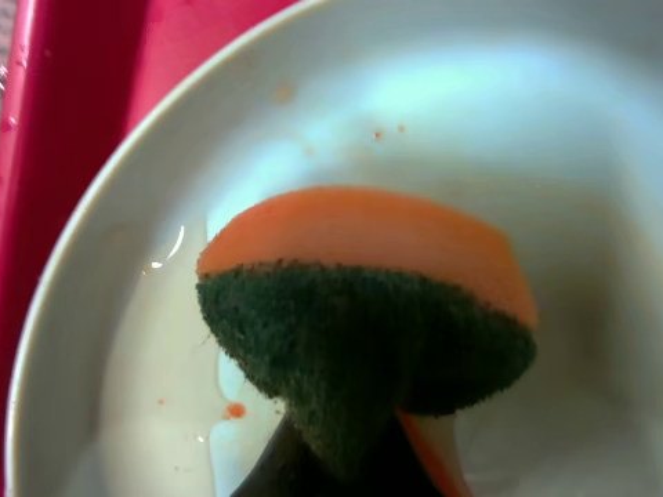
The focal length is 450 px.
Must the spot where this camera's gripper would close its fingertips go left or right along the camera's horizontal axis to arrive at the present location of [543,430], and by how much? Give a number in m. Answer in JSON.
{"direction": "right", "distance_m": 0.050}

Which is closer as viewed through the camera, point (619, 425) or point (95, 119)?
point (95, 119)

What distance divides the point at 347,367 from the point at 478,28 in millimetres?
71

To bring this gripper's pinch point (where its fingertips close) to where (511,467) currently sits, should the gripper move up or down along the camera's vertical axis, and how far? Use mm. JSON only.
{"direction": "down", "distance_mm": 19}

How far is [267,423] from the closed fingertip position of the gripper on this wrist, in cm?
1.6

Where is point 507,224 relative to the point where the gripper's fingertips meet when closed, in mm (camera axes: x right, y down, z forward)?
(37, -39, 2)

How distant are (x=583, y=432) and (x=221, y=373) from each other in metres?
0.089

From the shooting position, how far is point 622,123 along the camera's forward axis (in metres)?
0.096

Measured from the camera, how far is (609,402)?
0.109m

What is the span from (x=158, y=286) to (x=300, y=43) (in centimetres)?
5.5

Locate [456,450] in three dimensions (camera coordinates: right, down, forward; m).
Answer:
(0.030, 0.048, 0.105)

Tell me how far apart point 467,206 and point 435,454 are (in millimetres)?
58

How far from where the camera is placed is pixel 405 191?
0.093 meters

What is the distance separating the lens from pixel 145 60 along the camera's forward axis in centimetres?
8.8

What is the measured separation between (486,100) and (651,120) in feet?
0.125

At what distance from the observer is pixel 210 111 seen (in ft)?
0.273

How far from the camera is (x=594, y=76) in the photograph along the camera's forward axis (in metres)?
0.093

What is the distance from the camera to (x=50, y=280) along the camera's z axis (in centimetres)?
8.0

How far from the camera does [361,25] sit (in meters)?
0.085

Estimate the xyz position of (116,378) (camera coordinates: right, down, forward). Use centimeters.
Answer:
(-4.4, 2.7, 9.2)

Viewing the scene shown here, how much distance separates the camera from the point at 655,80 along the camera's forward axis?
93mm

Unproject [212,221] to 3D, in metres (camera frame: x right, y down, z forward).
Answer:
(-0.024, -0.005, 0.090)

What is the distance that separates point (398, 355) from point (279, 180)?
0.041 meters
